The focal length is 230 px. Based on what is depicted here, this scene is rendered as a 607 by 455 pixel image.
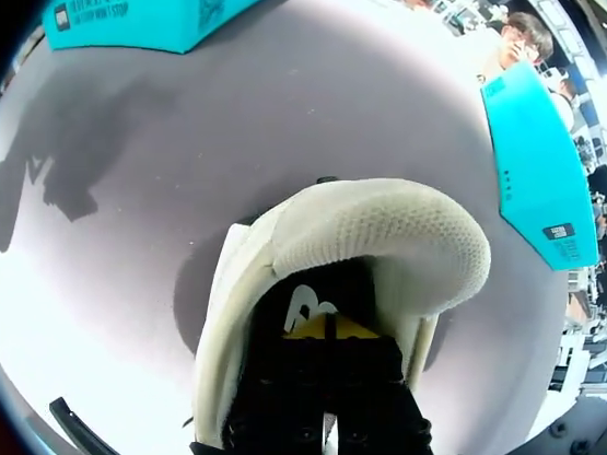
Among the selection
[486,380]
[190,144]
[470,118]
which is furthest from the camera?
[470,118]

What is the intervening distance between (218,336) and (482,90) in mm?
537

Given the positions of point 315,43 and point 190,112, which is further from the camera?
point 315,43

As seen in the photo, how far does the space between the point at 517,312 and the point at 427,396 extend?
0.214 meters

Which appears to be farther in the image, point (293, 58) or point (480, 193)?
point (480, 193)

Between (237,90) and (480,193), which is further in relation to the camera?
(480,193)

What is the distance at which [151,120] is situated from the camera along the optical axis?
0.443 ft

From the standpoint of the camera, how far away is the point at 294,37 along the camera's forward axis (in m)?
0.186

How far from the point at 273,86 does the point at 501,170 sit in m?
0.320

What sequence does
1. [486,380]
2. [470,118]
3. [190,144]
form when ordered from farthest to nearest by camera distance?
[470,118] > [486,380] > [190,144]

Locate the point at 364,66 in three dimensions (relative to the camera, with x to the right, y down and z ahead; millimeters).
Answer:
(62, -180, 203)

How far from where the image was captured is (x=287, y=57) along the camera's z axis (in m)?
0.178

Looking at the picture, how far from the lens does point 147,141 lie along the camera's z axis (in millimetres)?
132

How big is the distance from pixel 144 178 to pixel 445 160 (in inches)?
10.90

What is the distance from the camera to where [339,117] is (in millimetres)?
178

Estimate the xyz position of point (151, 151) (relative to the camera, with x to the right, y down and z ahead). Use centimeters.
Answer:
(-11.0, -5.3, 13.2)

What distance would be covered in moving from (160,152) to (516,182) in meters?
0.391

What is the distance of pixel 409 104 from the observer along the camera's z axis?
210 millimetres

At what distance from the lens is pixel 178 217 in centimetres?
13.2

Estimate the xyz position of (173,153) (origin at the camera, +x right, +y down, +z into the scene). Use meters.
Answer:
(-0.092, -0.051, 0.137)

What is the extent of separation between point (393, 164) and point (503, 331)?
271 mm

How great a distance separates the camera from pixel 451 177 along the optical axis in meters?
0.205

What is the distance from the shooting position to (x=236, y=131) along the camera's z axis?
0.498 ft
